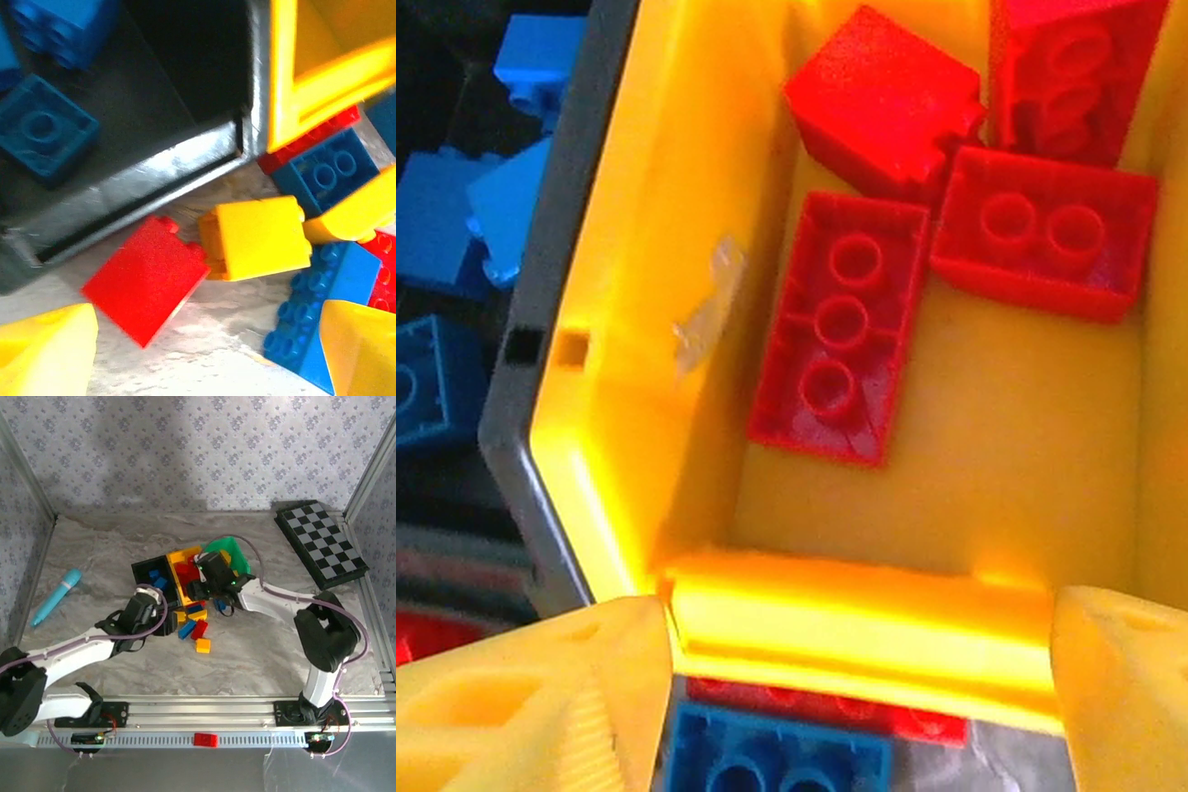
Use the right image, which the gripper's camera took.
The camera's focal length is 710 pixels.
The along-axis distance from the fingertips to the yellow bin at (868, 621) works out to 2.9 cm.
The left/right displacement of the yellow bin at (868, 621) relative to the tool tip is 0.2 cm to the right.
